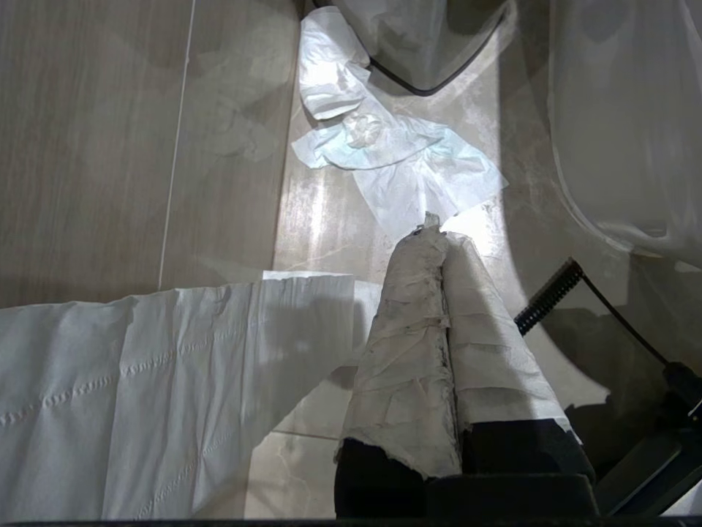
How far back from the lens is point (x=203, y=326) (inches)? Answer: I'd say 8.0 in.
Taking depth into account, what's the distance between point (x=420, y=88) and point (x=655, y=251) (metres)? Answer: Straight line: 0.359 m.
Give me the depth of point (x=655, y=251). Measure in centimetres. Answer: It's about 55.1 cm away.
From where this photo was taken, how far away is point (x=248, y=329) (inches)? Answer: About 10.2 in from the camera.
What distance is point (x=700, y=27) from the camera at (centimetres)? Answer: It's 25.5 cm away.
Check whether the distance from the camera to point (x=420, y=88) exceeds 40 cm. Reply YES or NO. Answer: YES
